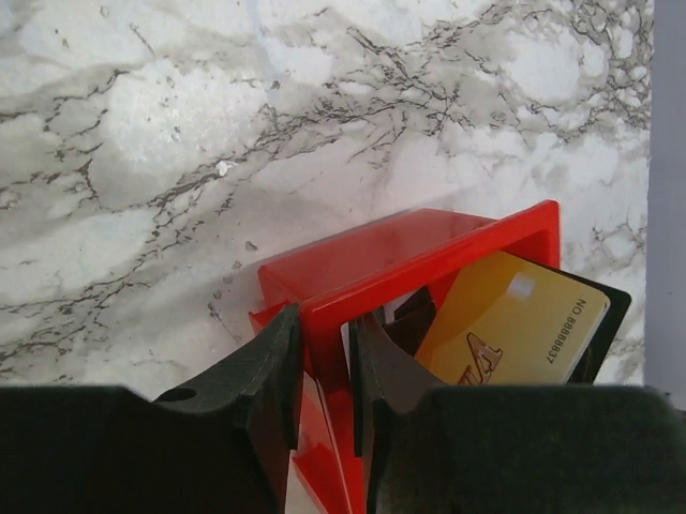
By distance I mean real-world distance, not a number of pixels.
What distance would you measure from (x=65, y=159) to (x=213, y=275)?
73 mm

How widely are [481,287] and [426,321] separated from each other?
3.05 inches

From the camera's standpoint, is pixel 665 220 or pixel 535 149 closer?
pixel 535 149

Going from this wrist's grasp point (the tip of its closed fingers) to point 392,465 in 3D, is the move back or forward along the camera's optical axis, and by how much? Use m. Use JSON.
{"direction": "back", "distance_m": 0.094}

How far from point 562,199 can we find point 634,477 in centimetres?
32.8

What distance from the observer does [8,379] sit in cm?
15.9

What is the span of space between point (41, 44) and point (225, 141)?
0.071 metres

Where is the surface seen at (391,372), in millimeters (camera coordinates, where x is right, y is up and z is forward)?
(9, -23, 86)

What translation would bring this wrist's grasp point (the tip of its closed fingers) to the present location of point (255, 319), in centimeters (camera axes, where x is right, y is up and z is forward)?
(-3.5, -0.7, 4.2)

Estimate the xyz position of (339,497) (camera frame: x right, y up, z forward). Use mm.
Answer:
(-3, -104, 184)

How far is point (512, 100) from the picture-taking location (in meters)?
0.272

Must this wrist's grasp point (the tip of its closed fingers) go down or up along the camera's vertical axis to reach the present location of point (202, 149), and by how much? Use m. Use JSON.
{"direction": "up", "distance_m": 0.067}

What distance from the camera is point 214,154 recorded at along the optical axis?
0.183 metres

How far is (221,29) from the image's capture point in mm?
176

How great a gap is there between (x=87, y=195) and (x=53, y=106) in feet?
0.109

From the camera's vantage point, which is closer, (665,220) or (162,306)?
(162,306)

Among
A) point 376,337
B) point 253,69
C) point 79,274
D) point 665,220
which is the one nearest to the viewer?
point 376,337

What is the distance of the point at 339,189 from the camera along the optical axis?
0.218 meters

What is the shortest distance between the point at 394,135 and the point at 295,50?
68 mm

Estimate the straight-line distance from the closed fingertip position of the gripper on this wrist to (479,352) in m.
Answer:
0.061

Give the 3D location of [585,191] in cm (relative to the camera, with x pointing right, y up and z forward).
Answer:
(19.0, 5.7, 33.1)

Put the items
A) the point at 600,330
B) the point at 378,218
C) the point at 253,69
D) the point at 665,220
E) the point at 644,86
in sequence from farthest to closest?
the point at 665,220 → the point at 644,86 → the point at 378,218 → the point at 253,69 → the point at 600,330

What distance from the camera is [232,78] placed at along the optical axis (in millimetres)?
181

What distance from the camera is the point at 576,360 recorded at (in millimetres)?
141

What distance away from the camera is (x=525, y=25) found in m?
0.267

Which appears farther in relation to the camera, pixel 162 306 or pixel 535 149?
pixel 535 149

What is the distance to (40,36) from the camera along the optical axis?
14.6cm
